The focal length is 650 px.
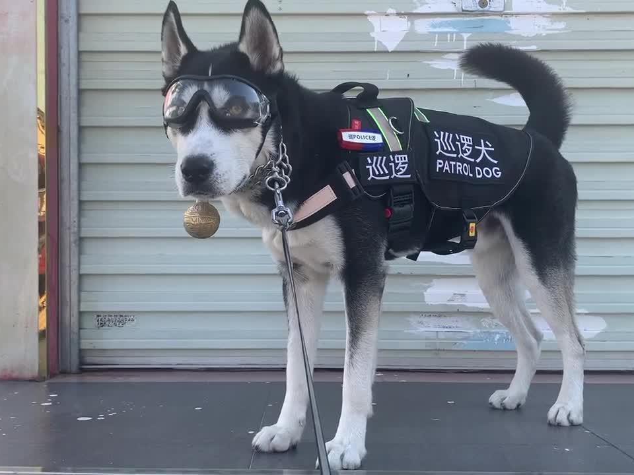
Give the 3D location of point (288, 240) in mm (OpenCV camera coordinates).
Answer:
(-122, 13, 2805)

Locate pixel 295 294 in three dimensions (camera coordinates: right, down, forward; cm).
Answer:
(-9, 23, 266)

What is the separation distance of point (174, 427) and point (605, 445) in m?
2.10

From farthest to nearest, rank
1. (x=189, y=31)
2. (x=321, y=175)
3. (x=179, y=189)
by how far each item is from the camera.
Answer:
1. (x=189, y=31)
2. (x=321, y=175)
3. (x=179, y=189)

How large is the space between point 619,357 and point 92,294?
12.6 ft

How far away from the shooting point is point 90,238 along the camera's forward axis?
4.61m

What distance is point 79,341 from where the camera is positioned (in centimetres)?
460

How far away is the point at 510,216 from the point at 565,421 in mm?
1094

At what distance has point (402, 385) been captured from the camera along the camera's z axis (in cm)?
430

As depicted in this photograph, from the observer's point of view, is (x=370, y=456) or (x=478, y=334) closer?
(x=370, y=456)

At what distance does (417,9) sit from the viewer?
463 centimetres

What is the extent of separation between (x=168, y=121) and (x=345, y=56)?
2.44 meters

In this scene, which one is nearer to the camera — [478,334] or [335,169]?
[335,169]

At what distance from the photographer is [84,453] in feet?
9.35

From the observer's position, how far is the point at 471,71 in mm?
3659

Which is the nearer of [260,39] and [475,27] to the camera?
[260,39]

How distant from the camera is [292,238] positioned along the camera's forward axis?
2.80m

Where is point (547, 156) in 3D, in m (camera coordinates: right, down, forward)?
(1.22, -0.43, 3.44)

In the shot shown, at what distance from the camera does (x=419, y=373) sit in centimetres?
469

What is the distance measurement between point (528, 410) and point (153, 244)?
2740mm

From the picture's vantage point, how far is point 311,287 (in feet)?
9.87

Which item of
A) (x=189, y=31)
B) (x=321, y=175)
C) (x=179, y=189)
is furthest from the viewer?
(x=189, y=31)

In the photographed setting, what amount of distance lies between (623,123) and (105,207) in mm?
3753
